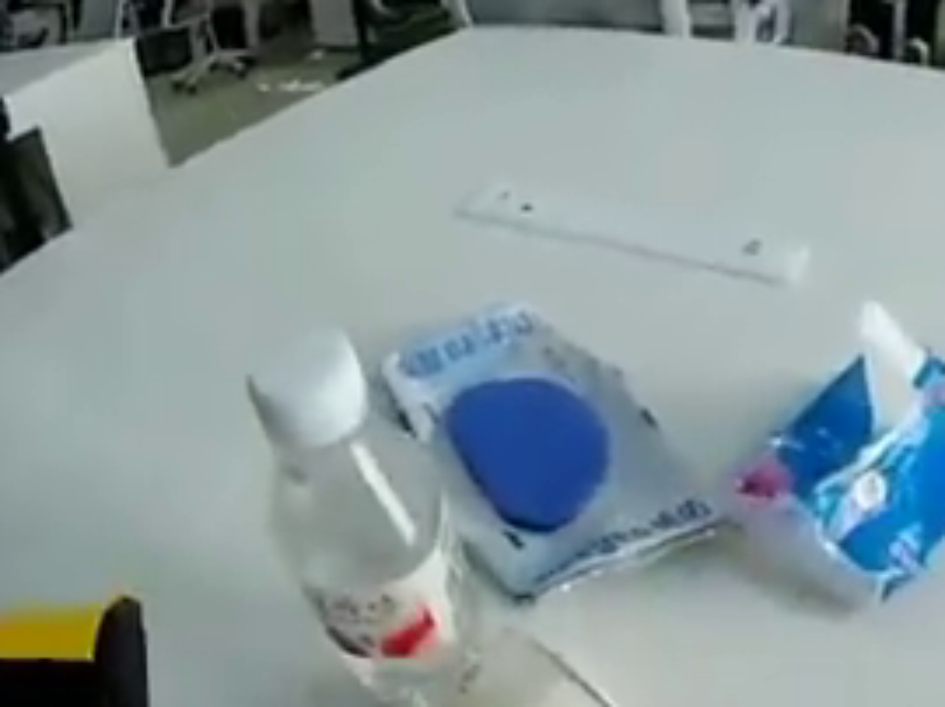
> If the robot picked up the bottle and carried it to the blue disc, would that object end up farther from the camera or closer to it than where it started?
farther
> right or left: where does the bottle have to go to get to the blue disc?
right
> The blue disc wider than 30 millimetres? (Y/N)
Y
